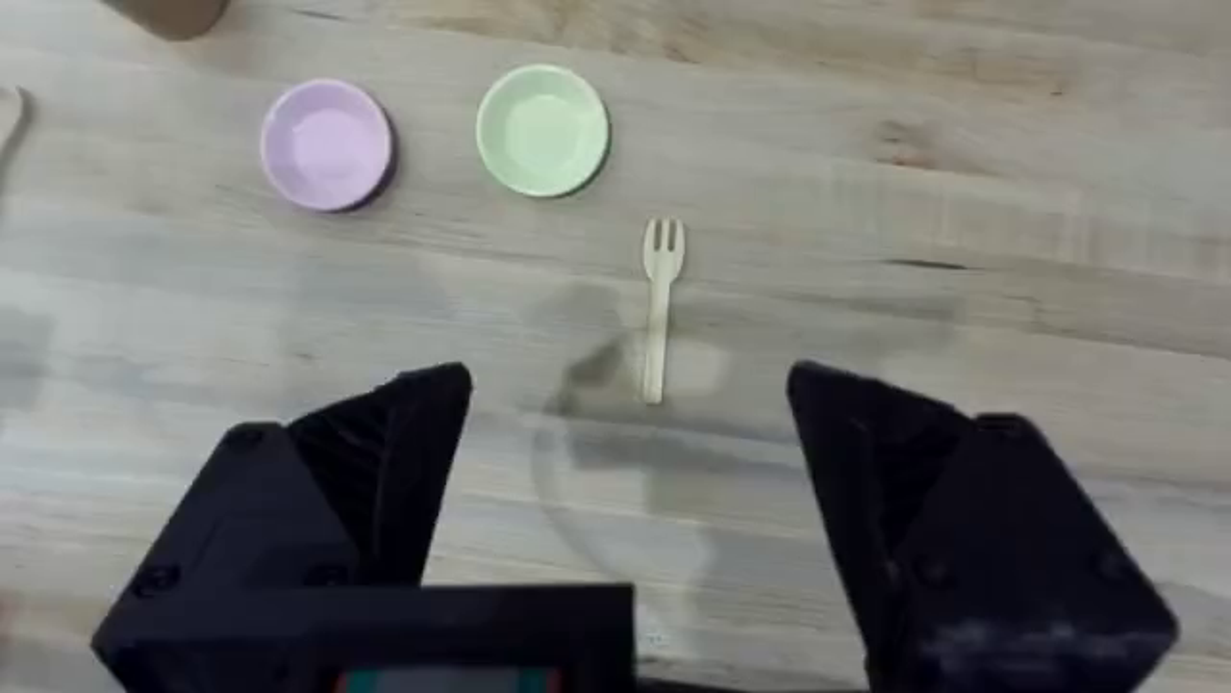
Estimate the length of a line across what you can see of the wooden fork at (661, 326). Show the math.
Actual span ≈ 11.3 cm
Opposite edges: (659, 403), (665, 218)
Apparent span = √((665 - 659)² + (403 - 218)²) = 185 px
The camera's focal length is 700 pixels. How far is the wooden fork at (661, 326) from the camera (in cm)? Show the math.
Distance = focal length · actual span / apparent span = 700 · 11.3 / 185 = 42.8 cm
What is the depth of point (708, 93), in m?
0.432
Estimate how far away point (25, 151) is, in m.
0.437
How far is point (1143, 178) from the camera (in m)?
0.430
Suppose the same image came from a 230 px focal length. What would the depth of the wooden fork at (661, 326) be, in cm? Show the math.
Distance = focal length · actual span / apparent span = 230 · 11.3 / 185 = 14.0 cm
